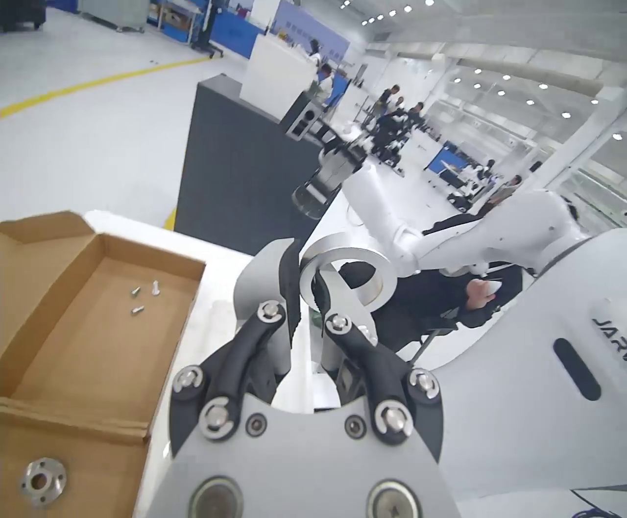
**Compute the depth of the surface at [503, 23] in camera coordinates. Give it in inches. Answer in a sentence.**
The surface at [503, 23] appears at a camera distance of 161.7 in.

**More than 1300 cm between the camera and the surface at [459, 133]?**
no

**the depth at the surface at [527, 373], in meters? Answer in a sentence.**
The distance from the camera to the surface at [527, 373] is 0.276 m.

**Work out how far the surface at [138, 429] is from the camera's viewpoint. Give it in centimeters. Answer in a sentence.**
In camera coordinates, the surface at [138, 429] has a depth of 29.3 cm.

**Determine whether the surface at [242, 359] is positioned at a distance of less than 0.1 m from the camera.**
yes

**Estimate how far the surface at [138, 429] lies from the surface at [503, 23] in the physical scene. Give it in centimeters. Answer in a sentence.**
In the real scene, the surface at [503, 23] and the surface at [138, 429] are separated by 767.9 cm, point to point.

